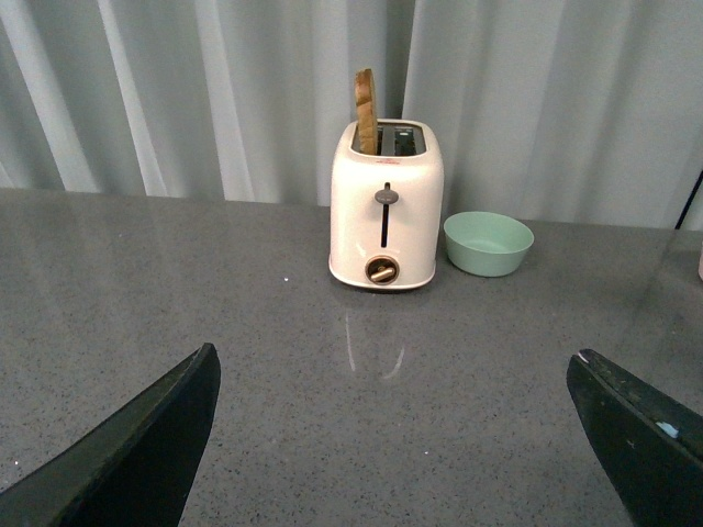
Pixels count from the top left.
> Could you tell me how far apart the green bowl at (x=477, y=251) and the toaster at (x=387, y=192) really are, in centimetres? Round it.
17
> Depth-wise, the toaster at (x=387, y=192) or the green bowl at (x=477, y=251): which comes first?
toaster
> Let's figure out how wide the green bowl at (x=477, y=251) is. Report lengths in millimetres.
113
